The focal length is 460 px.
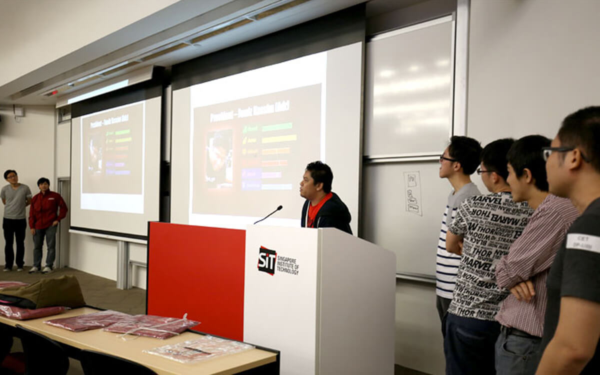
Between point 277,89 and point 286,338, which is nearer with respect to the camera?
point 286,338

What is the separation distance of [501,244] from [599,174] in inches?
29.4

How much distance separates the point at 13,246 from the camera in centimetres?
800

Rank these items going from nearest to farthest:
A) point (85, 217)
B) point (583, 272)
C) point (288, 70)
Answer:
point (583, 272), point (288, 70), point (85, 217)

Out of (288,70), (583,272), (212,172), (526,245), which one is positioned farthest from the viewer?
(212,172)

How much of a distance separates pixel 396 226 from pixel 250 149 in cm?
175

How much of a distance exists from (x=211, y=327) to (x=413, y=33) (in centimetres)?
254

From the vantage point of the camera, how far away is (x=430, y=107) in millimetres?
3379

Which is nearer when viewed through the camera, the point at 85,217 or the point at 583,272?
the point at 583,272

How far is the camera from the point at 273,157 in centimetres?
437

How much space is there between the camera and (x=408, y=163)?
11.7ft

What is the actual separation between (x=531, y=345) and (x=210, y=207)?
4.03 meters

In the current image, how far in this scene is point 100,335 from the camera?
6.28 ft

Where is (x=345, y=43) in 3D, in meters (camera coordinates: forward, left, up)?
(3.80, -0.38, 1.18)

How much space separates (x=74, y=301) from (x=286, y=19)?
2.85 meters

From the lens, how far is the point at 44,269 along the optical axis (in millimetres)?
7648

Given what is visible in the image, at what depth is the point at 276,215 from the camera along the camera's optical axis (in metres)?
4.34

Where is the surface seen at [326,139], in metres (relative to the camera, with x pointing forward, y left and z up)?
(3.90, -0.22, 0.41)

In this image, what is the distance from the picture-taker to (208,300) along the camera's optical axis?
2836mm

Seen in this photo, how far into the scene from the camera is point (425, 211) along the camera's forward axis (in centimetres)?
343

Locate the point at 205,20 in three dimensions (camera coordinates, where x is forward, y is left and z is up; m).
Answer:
(4.14, 0.85, 1.49)

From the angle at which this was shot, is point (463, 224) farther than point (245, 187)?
No

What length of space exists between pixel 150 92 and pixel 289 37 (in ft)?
8.31
